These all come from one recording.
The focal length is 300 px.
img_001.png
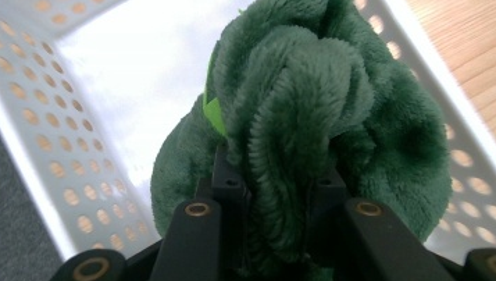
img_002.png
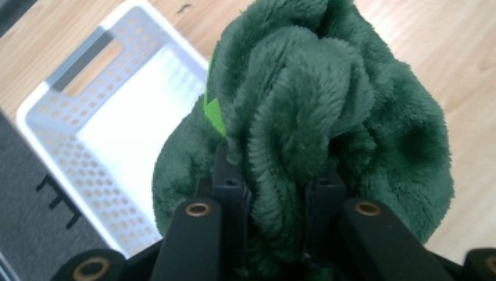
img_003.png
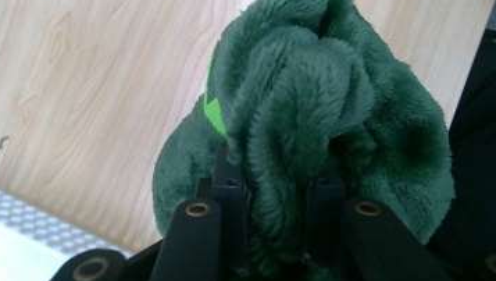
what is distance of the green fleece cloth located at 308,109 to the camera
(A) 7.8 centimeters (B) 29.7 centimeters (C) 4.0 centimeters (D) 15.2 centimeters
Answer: A
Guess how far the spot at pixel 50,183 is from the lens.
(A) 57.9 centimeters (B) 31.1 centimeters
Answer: B
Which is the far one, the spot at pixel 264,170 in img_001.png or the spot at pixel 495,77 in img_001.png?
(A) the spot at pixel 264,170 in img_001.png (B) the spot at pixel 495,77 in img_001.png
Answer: B
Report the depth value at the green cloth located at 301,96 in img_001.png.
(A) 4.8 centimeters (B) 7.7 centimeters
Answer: B
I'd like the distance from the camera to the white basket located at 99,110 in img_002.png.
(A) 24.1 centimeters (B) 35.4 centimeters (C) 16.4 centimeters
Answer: B
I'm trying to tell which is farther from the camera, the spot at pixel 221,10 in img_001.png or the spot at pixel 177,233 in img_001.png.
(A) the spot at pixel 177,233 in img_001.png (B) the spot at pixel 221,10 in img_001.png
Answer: B
